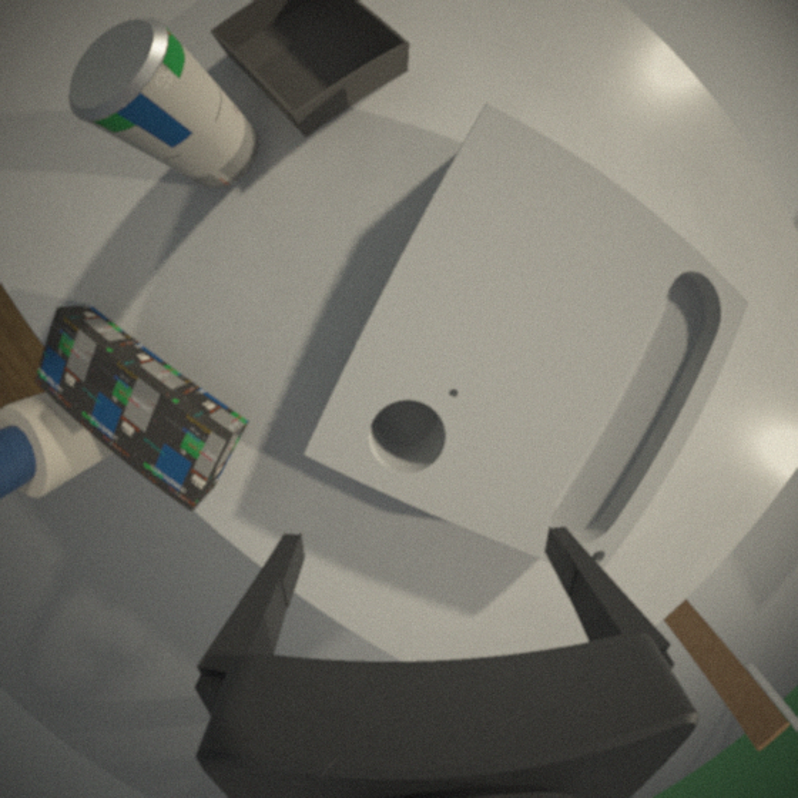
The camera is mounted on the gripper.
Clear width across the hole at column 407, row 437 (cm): 4
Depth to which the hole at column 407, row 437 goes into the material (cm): 4
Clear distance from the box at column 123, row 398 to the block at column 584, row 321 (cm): 5
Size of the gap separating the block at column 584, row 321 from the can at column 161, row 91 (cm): 12
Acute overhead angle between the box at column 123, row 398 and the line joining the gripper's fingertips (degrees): 35
